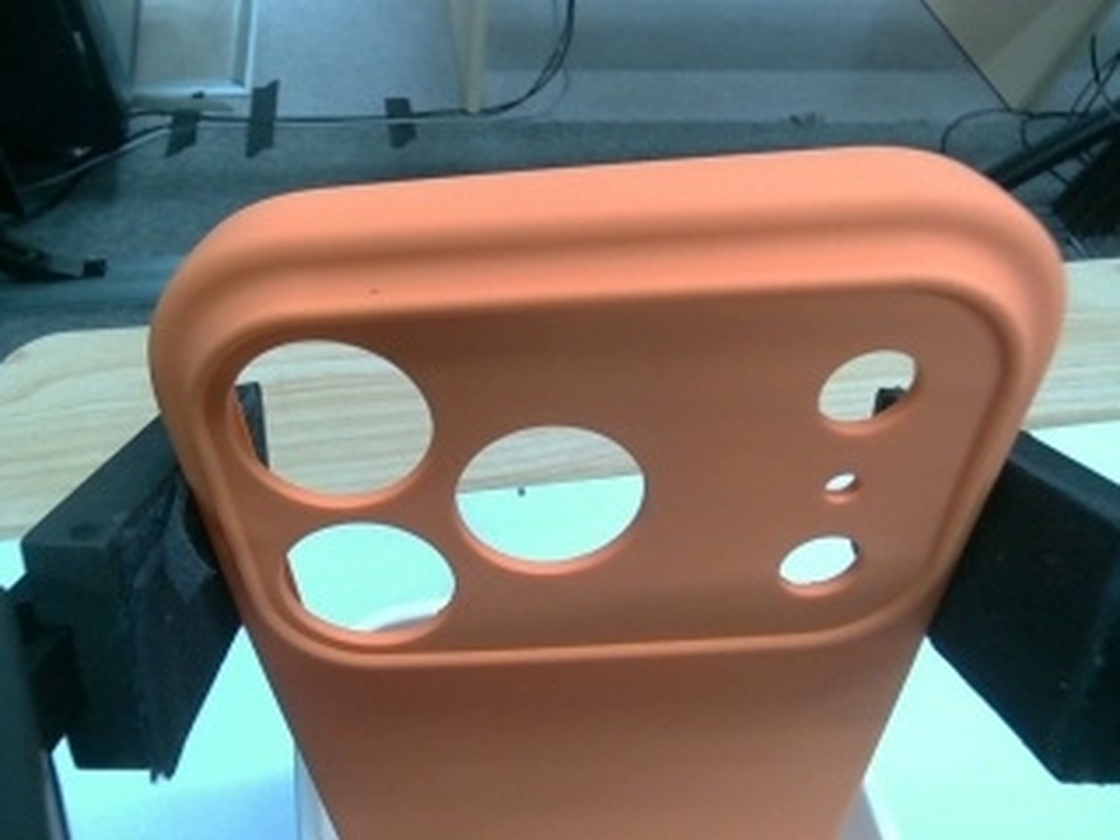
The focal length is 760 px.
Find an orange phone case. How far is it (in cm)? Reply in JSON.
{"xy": [638, 691], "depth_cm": 8.8}
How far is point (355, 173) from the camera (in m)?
1.372
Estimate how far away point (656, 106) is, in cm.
152.7
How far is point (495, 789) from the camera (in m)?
0.099
